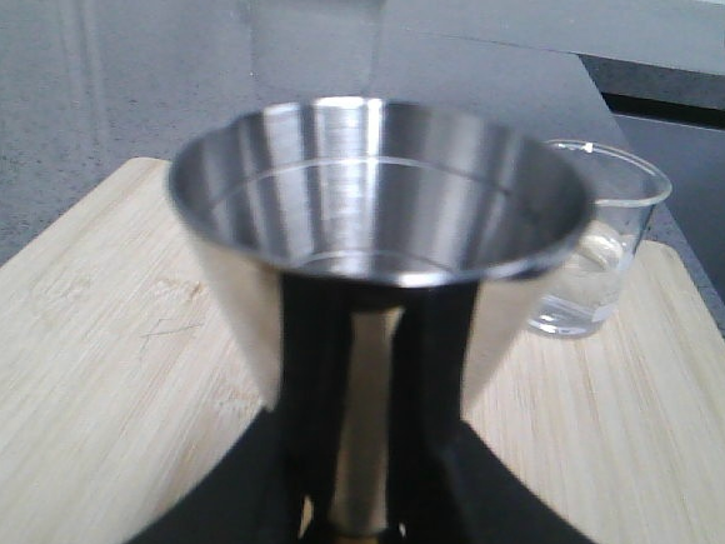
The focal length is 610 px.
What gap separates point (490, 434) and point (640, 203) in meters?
0.090

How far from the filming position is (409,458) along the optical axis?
0.076 meters

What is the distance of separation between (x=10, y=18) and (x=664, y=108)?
0.698 meters

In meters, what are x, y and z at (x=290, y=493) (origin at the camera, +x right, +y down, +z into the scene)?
(-0.009, 0.028, 0.081)

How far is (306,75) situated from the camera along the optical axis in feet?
1.713

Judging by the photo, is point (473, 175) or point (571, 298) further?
point (571, 298)

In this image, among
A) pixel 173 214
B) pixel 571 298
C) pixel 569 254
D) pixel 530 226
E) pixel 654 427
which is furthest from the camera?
pixel 173 214

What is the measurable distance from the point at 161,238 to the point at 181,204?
20.1 centimetres

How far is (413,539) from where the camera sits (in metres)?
0.089

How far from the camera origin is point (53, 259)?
9.42 inches

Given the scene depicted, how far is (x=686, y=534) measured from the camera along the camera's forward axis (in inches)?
6.76

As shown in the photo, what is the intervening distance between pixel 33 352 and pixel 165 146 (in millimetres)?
205

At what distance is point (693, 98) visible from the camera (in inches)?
27.91

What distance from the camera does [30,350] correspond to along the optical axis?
0.199 m

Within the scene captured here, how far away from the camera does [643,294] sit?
0.268 metres

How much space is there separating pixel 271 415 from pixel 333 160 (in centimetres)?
4.1

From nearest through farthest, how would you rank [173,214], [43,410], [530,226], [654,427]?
[530,226] < [43,410] < [654,427] < [173,214]

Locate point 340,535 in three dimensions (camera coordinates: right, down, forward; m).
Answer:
(-0.003, 0.038, 0.092)

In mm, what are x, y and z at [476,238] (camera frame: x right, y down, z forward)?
(19, -6, 101)

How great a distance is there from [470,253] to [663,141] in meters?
0.743

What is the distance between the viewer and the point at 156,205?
0.282 meters

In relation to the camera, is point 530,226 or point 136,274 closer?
point 530,226

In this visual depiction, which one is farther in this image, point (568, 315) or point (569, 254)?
point (568, 315)
